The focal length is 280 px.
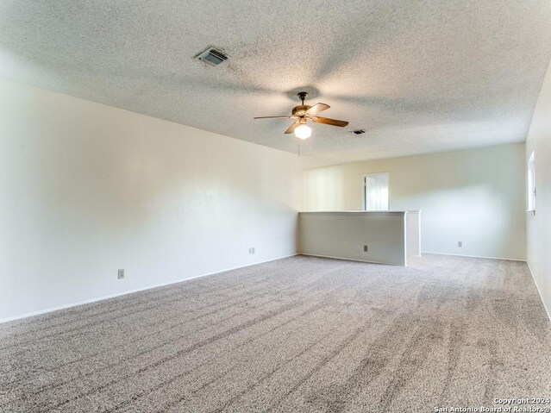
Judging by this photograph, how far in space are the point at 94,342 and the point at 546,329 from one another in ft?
12.6

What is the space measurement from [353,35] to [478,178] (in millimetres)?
5397

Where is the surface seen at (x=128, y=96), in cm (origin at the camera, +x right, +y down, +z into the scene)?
(-172, -128, 331)

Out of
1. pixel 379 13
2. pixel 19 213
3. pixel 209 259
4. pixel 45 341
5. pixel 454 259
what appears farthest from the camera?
pixel 454 259

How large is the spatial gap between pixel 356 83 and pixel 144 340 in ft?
10.4

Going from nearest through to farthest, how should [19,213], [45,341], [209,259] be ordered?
[45,341]
[19,213]
[209,259]

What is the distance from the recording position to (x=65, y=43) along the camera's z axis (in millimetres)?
2234

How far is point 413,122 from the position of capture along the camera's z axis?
14.0 feet

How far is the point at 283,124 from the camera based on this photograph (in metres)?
4.35

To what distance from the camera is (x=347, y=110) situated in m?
3.80

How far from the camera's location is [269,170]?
603 centimetres

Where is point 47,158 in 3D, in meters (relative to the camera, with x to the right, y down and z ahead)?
(-2.50, -0.53, 3.11)

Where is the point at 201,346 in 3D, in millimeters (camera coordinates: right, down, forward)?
(-592, 1116, 2259)

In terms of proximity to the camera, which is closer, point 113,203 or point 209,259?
point 113,203

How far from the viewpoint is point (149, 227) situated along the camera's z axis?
3.98 m

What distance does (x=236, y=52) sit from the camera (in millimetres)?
2379

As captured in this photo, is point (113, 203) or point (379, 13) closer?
point (379, 13)

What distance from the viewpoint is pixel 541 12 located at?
1886 millimetres

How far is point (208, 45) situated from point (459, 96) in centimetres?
288

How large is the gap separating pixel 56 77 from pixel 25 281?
6.94 ft

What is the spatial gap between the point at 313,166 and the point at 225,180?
4.00 m

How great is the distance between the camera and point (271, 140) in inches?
213

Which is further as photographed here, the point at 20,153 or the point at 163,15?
the point at 20,153
